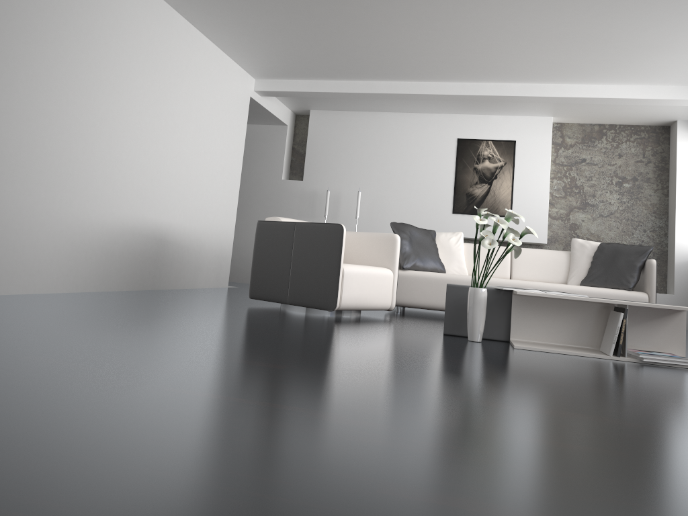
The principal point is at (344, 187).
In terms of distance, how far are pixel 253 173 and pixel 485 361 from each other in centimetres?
616

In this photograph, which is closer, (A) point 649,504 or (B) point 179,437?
(A) point 649,504

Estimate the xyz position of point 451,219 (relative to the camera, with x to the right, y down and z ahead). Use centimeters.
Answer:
(140, 42, 769)

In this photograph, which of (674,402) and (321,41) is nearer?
(674,402)

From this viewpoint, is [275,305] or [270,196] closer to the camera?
[275,305]

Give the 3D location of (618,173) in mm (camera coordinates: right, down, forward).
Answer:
(3514, -179, 7575)

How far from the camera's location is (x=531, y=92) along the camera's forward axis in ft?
21.0

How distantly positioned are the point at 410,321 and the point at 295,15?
9.14 feet

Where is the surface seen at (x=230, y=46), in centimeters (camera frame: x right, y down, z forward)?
(-117, -146, 611)

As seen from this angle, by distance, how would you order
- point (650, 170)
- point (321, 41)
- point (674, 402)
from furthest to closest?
point (650, 170), point (321, 41), point (674, 402)

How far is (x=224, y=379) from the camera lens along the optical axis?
177cm

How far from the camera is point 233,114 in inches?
261

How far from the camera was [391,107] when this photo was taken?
25.7 ft

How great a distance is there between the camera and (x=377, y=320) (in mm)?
4249

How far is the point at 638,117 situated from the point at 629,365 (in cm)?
510

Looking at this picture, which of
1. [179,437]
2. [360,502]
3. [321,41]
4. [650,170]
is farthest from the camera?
[650,170]

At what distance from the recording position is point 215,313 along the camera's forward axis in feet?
12.1

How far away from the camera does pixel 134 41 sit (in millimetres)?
4755

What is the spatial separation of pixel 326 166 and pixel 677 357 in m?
5.56

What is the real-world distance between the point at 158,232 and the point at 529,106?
4607mm

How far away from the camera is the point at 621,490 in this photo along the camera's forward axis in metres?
1.11

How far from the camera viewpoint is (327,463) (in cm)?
110

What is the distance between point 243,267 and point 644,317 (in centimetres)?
576
